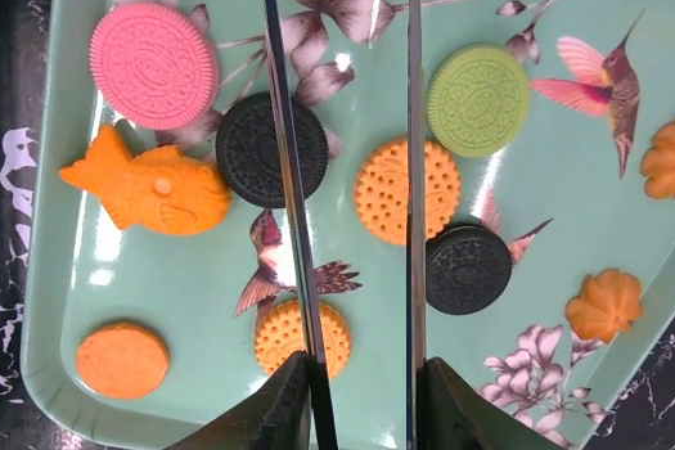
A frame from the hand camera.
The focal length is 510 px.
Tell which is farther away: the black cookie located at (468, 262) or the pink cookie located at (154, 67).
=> the black cookie
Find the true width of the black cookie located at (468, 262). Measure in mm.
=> approximately 42mm
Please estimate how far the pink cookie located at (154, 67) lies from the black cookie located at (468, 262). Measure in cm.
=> approximately 15.3cm
